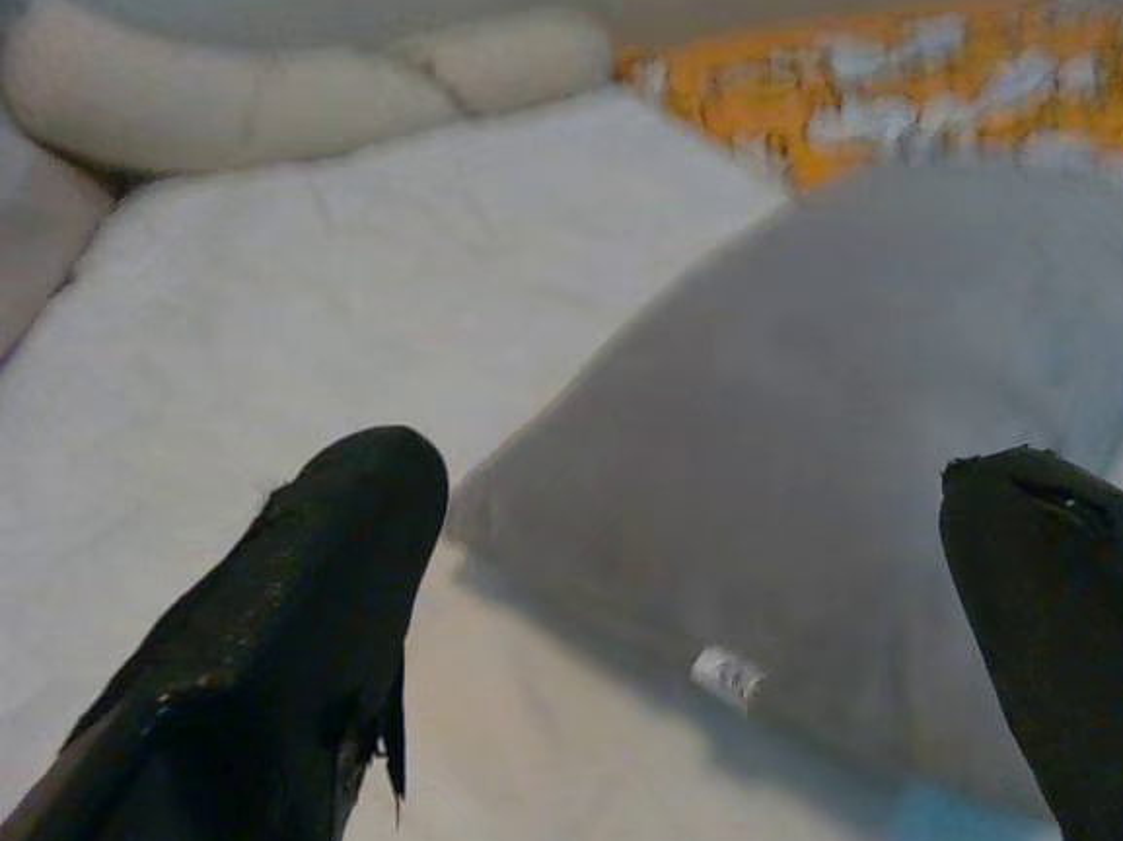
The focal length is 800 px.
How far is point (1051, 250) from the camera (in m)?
0.352
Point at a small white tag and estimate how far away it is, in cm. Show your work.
Position in the image: (724, 674)
Edge pixels: (697, 661), (756, 691)
Size in the image = √((756 − 697)² + (691 − 661)²) = 66 px
True size ≈ 2.2 cm
Distance = focal length × true size / size in the image = 800 × 2.2 / 66 = 26.7 cm
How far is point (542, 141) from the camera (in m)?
0.959
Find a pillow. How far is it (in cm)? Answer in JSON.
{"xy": [721, 503], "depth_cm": 27.3}
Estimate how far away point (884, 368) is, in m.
0.288
